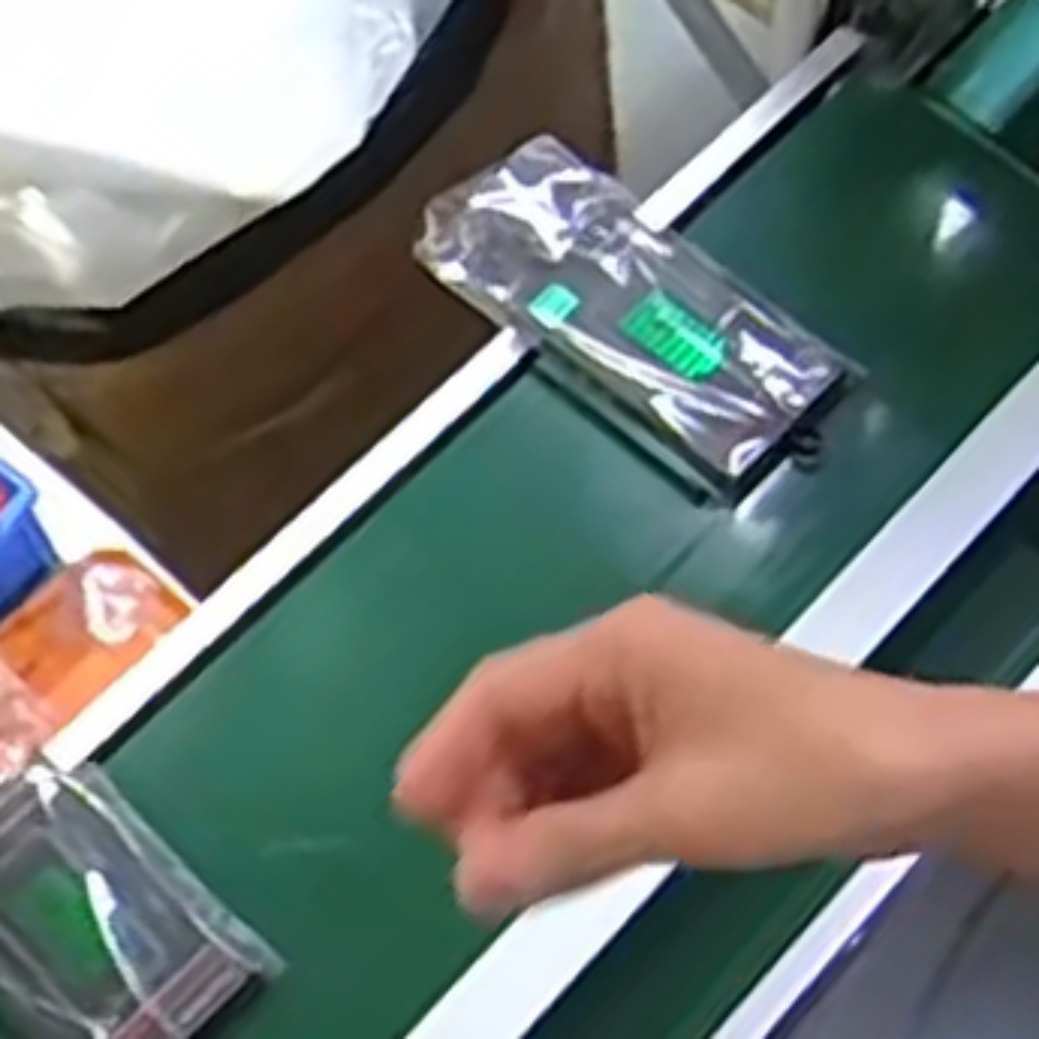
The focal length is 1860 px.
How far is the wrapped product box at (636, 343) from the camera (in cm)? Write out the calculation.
Edge pixels: (469, 179), (806, 450)
True size ≈ 20.0 cm
Size in the image = √((806 − 469)² + (450 − 179)²) = 432 px
Depth = focal length × true size / size in the image = 1860 × 20.0 / 432 = 86.1 cm
